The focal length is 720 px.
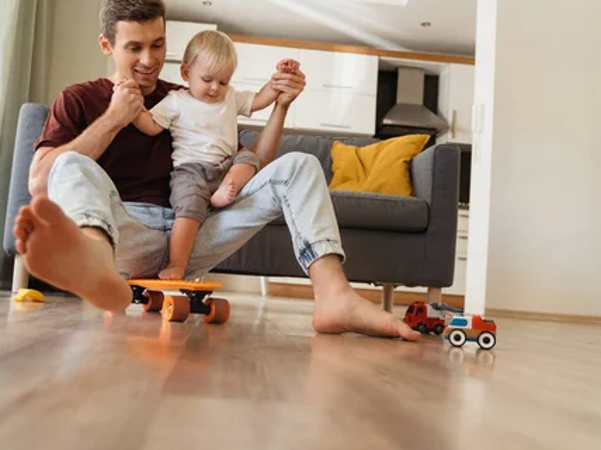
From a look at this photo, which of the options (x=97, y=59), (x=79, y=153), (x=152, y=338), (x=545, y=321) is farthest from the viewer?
(x=545, y=321)

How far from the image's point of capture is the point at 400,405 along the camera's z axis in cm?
63

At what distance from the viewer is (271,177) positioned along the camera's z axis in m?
1.62

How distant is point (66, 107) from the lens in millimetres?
1706

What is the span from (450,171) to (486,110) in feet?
4.49

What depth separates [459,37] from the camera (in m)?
6.37

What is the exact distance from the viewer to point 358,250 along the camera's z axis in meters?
3.20

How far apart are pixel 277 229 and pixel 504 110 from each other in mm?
2038

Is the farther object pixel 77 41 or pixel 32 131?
pixel 77 41

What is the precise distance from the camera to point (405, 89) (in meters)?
6.57

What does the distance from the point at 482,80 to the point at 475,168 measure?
0.57m

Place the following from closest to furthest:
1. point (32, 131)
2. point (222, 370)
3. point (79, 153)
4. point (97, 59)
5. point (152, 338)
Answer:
1. point (222, 370)
2. point (152, 338)
3. point (79, 153)
4. point (32, 131)
5. point (97, 59)

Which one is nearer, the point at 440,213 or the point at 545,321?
the point at 440,213

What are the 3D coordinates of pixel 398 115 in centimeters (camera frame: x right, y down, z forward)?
(86, -97, 636)

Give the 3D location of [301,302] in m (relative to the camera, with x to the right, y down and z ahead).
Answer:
(0.00, 0.49, 4.63)

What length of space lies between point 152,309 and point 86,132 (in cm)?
47

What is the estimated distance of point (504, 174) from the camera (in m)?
4.40

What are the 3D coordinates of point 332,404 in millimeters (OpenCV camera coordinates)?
(26, 150, 607)

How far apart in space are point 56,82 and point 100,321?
79.8 inches

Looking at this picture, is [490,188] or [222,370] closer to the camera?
[222,370]

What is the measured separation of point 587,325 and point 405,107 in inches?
117

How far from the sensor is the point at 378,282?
325cm

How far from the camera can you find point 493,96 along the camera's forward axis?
4458 millimetres
